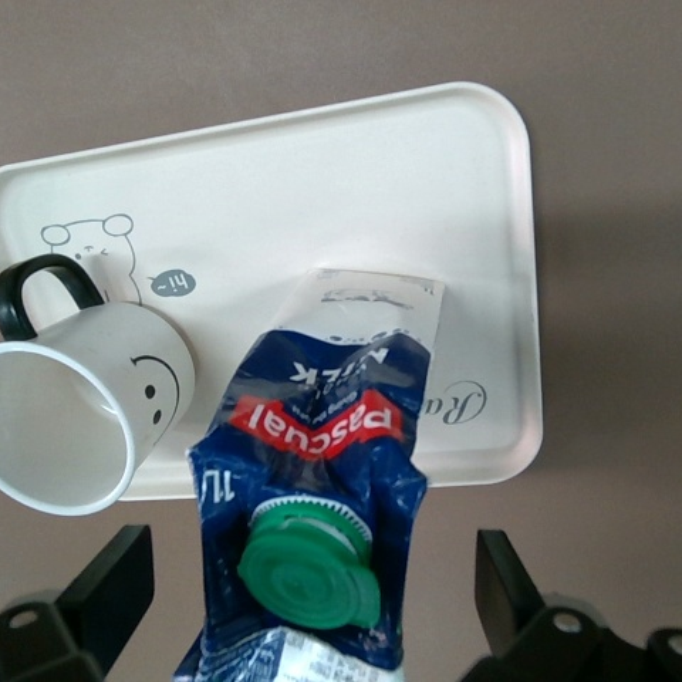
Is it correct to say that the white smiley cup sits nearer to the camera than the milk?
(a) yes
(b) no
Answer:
(b) no
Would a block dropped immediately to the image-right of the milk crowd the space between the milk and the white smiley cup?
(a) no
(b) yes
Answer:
(a) no
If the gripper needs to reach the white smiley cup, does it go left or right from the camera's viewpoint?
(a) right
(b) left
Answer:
(b) left
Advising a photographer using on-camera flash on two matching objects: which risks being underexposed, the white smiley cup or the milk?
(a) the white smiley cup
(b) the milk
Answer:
(a) the white smiley cup
